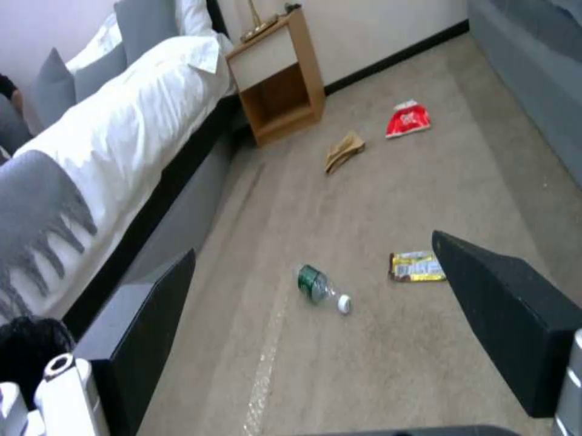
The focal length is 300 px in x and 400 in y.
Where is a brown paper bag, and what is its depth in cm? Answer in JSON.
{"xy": [344, 150], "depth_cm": 121.9}
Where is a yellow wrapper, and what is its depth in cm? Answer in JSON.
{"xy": [418, 266], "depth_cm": 71.7}
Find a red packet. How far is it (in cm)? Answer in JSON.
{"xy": [408, 118], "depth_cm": 115.2}
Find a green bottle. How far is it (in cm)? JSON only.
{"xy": [315, 283], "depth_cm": 75.9}
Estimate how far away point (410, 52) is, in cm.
168.5
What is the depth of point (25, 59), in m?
2.122
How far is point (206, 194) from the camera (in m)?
1.413
